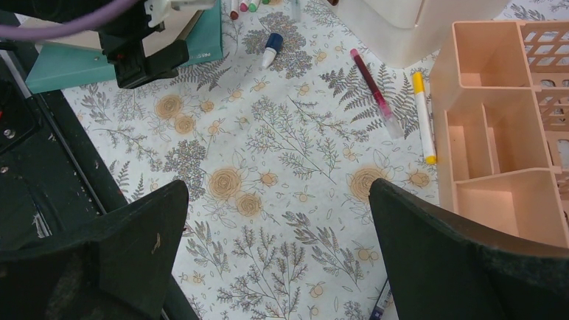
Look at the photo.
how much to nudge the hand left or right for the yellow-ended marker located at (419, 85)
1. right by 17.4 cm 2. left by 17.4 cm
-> 1
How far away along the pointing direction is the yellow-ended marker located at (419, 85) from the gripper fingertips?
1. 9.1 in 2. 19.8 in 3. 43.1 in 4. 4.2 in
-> 1
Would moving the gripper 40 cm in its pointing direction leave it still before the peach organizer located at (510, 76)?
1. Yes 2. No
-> 2
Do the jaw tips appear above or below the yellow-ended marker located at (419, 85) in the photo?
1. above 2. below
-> 2
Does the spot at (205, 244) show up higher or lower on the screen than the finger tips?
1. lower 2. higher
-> 1
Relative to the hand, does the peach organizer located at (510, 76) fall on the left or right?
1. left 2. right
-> 2
